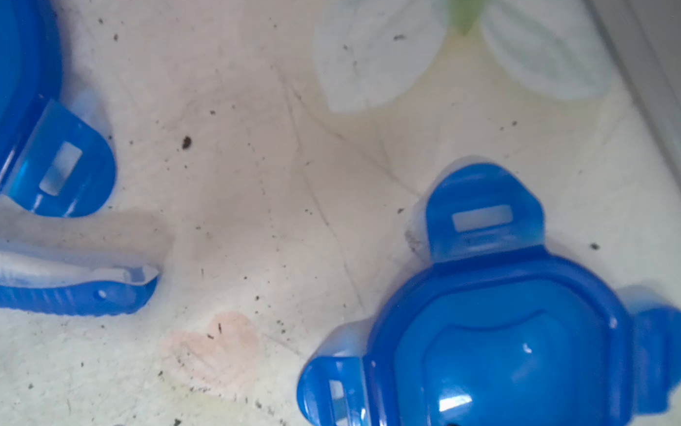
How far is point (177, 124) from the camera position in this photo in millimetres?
105

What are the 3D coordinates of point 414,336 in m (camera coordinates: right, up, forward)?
(0.024, -0.039, 0.111)

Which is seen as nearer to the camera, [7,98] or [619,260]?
[7,98]

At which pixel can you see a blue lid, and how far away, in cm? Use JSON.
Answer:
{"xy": [507, 353], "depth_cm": 11.3}

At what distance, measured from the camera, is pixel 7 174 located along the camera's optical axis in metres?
0.09

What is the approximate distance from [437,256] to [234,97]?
0.266ft

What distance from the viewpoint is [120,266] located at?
0.322ft

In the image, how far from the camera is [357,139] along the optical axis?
112 mm

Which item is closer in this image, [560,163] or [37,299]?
[37,299]

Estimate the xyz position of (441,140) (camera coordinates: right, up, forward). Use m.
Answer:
(0.031, 0.021, 0.115)

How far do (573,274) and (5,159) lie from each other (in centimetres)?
18.0

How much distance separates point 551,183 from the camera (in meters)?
0.12

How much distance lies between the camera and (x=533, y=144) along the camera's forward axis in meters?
0.12

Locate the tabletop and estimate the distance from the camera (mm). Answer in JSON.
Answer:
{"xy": [252, 201], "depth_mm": 110}

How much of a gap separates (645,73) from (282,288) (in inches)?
4.70

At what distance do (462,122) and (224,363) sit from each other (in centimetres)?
11.2

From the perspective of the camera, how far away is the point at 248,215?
0.360 feet

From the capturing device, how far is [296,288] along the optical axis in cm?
11.4
